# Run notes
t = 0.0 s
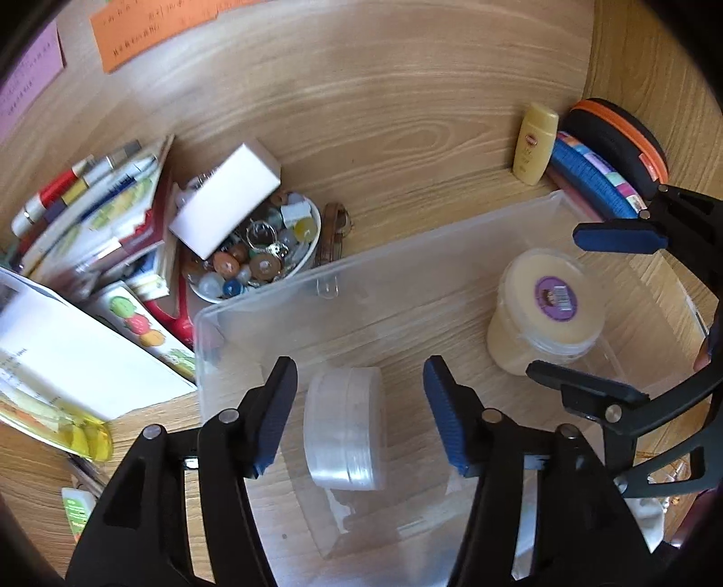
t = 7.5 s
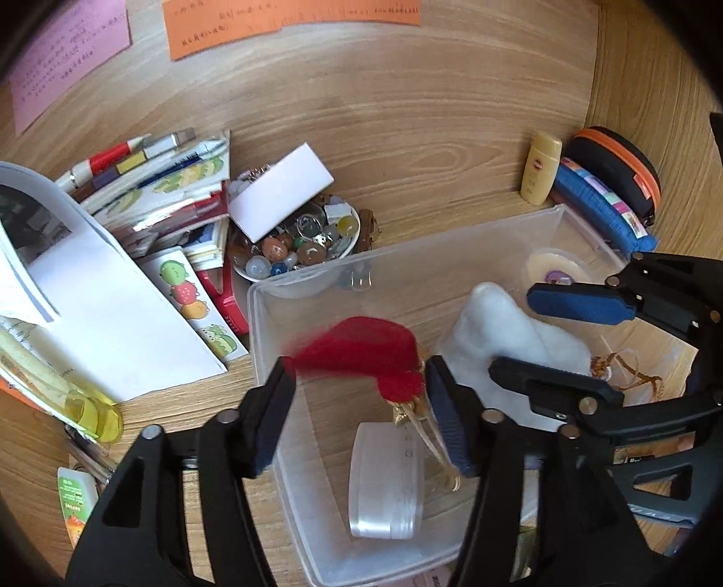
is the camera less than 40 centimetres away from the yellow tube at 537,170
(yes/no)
yes
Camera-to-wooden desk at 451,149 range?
27.0 centimetres
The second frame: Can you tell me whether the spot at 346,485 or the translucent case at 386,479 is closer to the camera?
the translucent case at 386,479
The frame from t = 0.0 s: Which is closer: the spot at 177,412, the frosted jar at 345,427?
the frosted jar at 345,427
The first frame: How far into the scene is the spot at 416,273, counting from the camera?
16.6 centimetres
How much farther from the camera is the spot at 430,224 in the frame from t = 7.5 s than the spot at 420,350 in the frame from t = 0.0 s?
10.9 centimetres
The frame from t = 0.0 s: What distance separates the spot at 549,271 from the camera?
13.3 centimetres
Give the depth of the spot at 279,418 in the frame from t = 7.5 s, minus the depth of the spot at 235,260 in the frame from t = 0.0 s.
-7.8 centimetres
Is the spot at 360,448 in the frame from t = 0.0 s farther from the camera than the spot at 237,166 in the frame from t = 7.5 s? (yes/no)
no
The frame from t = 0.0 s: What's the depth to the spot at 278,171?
16.2 centimetres
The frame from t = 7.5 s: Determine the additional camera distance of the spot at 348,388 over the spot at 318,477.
4.0 centimetres
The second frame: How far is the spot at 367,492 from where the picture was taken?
9.0 centimetres
